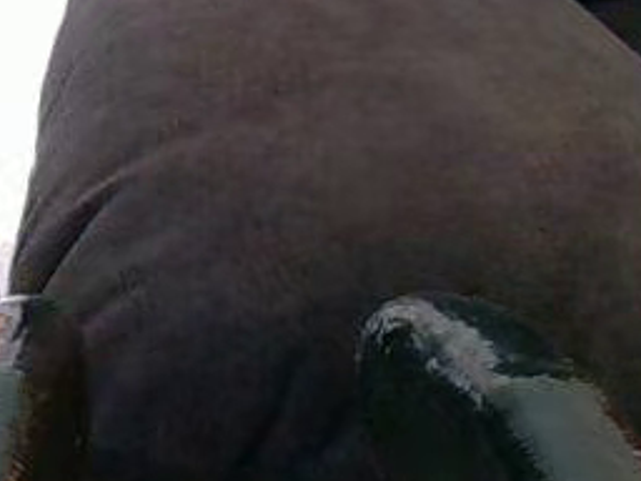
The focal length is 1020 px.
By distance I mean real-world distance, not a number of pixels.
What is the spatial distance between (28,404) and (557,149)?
0.24m

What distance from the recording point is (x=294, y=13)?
13.41 inches

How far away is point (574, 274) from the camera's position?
10.48 inches

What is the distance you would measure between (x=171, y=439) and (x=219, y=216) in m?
0.06

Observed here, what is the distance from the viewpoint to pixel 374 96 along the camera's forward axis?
0.30 meters

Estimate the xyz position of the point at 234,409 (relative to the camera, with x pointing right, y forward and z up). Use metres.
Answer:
(-0.022, 0.247, -0.042)

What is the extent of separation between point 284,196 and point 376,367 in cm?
16.2

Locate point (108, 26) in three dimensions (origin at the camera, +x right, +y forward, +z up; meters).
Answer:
(-0.077, 0.361, 0.077)

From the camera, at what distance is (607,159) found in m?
0.30

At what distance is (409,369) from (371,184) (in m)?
0.18

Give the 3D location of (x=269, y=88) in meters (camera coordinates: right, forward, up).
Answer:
(-0.016, 0.300, 0.044)

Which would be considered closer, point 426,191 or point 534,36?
point 426,191

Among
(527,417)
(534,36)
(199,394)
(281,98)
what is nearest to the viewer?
(527,417)

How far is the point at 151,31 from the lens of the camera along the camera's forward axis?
1.118 feet

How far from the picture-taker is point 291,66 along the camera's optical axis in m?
0.31

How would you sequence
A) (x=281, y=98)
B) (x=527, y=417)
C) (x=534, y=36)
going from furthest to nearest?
(x=534, y=36), (x=281, y=98), (x=527, y=417)

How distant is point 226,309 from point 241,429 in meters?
0.03

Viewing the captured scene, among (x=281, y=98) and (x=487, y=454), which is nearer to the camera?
(x=487, y=454)

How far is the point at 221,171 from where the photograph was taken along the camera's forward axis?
271 mm

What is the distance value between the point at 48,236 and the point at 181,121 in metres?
0.05

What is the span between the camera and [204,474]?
25.3cm

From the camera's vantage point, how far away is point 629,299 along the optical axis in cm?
26.8
